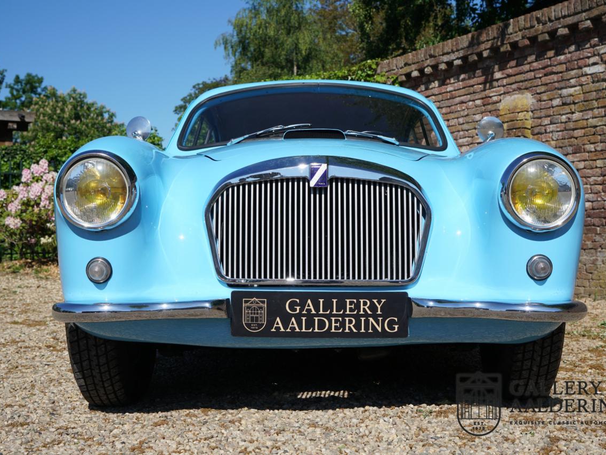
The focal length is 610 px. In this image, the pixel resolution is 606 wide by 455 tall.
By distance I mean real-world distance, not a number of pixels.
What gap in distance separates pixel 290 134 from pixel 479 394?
157cm

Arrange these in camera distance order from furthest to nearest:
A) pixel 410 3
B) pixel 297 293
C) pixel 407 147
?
pixel 410 3 > pixel 407 147 > pixel 297 293

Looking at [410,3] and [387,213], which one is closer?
[387,213]

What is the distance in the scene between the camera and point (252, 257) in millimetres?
2445

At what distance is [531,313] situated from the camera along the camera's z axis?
234 centimetres

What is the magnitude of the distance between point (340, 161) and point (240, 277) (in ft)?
2.05

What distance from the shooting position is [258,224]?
246cm

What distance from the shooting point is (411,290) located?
2.42 m

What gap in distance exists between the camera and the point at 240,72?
3333 centimetres

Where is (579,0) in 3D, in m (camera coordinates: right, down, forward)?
(3.44, -2.83, 7.57)

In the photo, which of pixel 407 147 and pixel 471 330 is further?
pixel 407 147

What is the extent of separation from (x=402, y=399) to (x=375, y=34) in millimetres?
18741

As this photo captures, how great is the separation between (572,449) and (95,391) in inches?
78.2

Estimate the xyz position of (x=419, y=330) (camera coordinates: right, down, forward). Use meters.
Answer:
(0.46, 0.41, 2.43)

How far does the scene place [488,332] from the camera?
245 centimetres

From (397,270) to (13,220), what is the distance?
848 cm

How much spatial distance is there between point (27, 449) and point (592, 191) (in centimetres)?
704

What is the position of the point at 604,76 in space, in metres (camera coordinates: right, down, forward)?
(3.65, -1.83, 7.36)

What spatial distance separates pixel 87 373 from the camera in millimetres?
2678

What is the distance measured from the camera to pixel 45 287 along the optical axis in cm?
807

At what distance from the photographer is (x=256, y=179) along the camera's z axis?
2497 mm

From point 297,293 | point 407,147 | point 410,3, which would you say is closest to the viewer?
point 297,293
